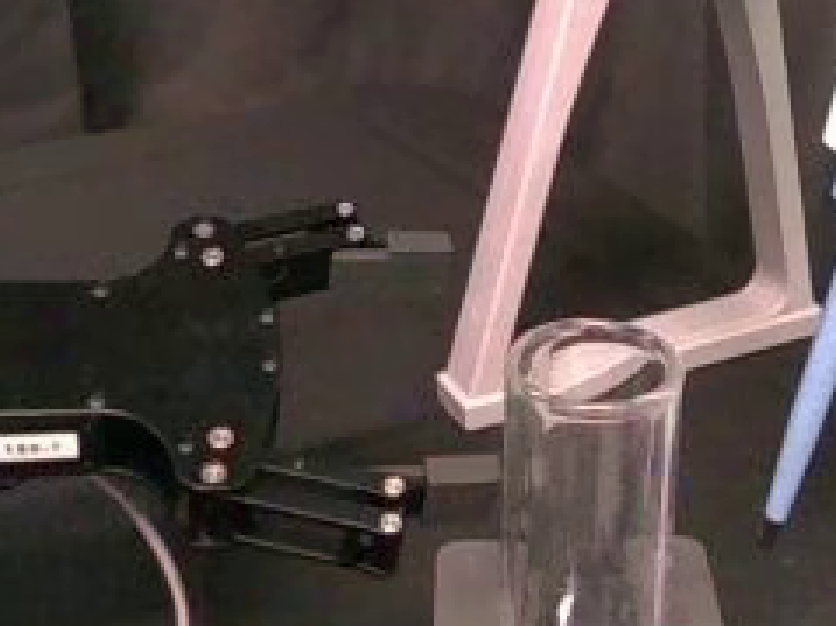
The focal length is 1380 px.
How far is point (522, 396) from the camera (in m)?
0.14
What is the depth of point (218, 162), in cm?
73.3
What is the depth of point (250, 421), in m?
0.33
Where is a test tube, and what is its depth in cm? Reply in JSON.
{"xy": [589, 445], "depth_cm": 13.3}
